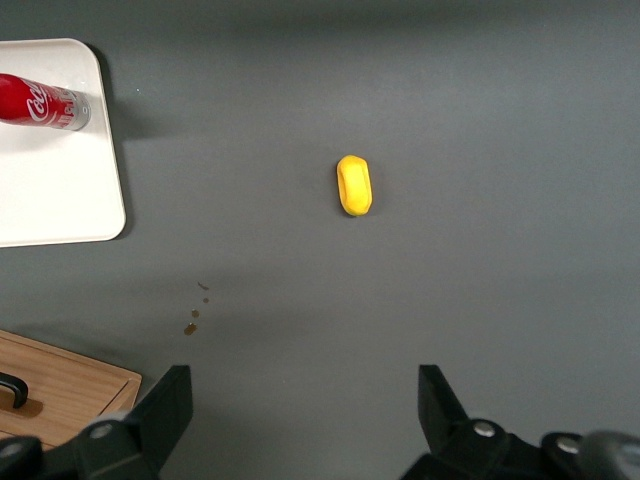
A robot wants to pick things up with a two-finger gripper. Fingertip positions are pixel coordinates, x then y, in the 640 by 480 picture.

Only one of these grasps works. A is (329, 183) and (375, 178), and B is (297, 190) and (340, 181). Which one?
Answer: A

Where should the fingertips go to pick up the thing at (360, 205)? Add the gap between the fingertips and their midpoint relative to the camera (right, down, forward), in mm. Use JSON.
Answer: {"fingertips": [[331, 189], [375, 181]], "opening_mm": 62, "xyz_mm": [40, -77, 540]}

